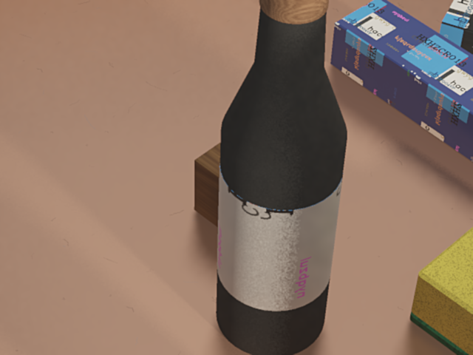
Roughly how far is the point at column 350, row 297 from the point at column 295, row 342 in the actual scene?
That's roughly 5.3 cm.
how far is the point at column 345, row 138 from the point at column 273, row 175 in real life
I get 4.1 cm.
distance from camera to the point at column 350, row 297?
About 71.2 cm.
Work out how far the point at column 431, row 5 is from the point at column 409, row 146.
approx 14.7 cm
Is distance camera to the point at column 345, row 138 smaller than 100 cm?
yes
Find the distance between the point at column 295, row 342 and the camera.
It's 67.6 cm away.
Out of the point at column 273, row 175 and the point at column 431, row 5, which is closer in?
Closer: the point at column 273, row 175
Which of these two is further from the camera: the point at column 216, row 312, the point at column 409, row 146?
It's the point at column 409, row 146.
